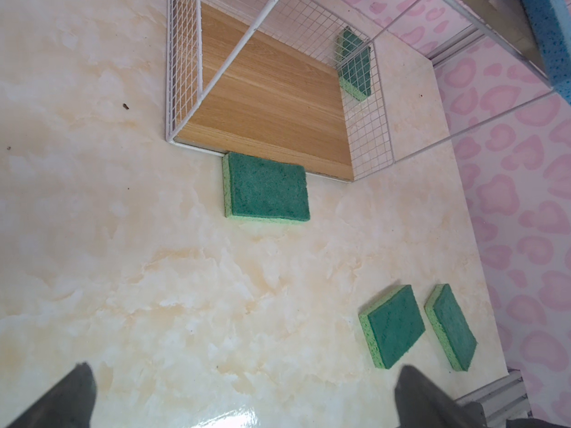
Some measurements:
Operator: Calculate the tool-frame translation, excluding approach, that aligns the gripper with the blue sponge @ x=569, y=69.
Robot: Move 24.9cm to the right and 6.9cm up.
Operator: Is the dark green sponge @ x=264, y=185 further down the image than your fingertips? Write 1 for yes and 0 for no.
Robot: 0.
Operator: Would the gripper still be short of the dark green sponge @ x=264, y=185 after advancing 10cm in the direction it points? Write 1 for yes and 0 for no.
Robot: 1
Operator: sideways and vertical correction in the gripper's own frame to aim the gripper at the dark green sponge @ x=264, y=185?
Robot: Move 2.3cm to the right and 5.8cm down.
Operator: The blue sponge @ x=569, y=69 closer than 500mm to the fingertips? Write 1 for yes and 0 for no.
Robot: 1
